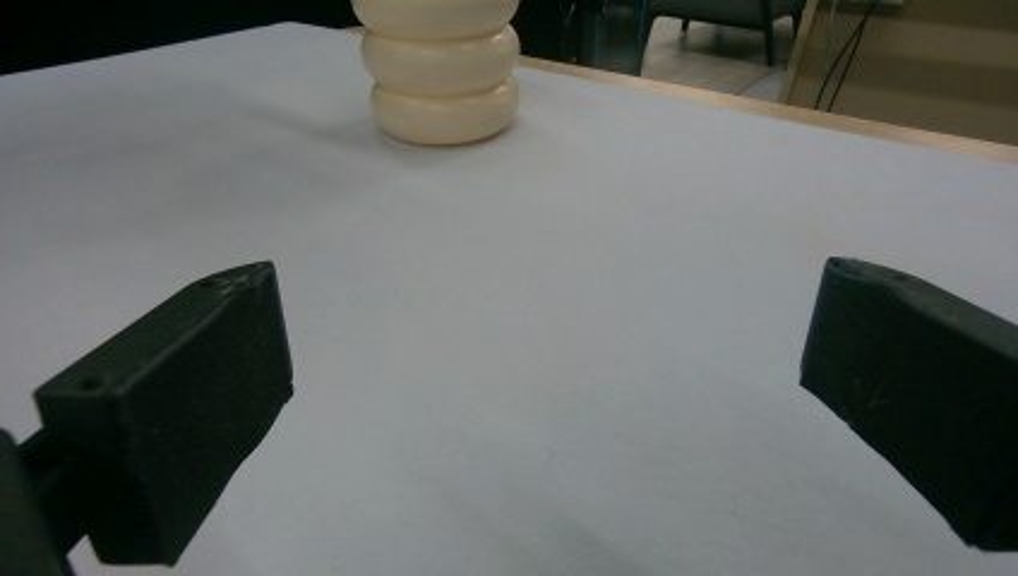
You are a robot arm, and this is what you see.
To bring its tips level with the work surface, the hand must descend 64 millimeters.
